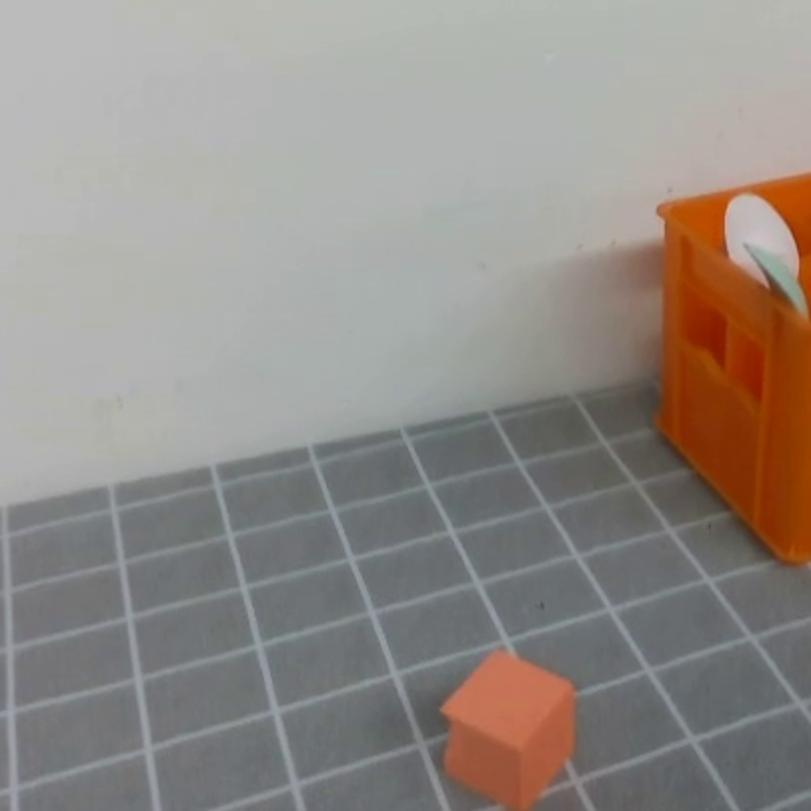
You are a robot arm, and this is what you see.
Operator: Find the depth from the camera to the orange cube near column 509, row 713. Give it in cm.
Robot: 44.9 cm
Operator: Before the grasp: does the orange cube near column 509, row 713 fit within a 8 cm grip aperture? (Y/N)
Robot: Y
